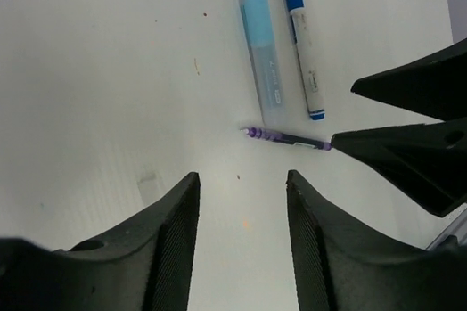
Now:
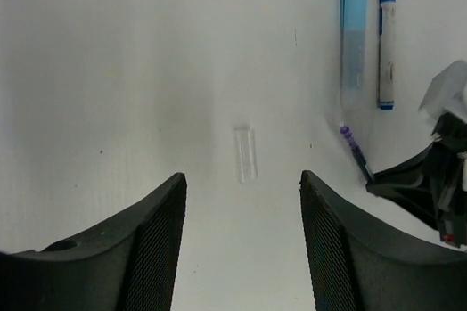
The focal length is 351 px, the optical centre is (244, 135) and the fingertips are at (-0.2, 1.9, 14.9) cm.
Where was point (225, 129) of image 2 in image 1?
[131, 184]
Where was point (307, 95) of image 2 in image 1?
[223, 125]
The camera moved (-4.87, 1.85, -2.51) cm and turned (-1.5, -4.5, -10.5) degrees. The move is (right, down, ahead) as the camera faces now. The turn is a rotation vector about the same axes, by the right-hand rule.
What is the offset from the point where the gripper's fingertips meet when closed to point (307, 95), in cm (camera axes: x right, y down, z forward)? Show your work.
Same point in image 1: (223, 125)
Lens distortion: small
Corrected for the turn = (223, 125) rotated by (1.5, 4.5, 10.5) degrees = (253, 115)
Disparity in x = 253 - 307 = -54 px
Pixels from centre = 253 - 244 = 9 px
Depth = (focal length * move right - pixels from centre * move ahead) / disparity = (351 * (-4.87) - 9 * (-2.51)) / (-54) = (-1709.37 - (-22.59)) / (-54) = -1686.78 / (-54) = 31.2 cm
Right of the camera = (x - centre x) * depth / focal length = (307 - 244) * 31.2 / 351 = 5.6 cm
Down from the camera = (y - centre y) * depth / focal length = (95 - 135) * 31.2 / 351 = -3.6 cm
Offset = (right, down, depth) - fingertips = (5.6, -3.6, 31.2) - (-0.2, 1.9, 14.9) = (5.8, -5.5, 16.3) cm
If I closed now, would that point be between the fingertips? no
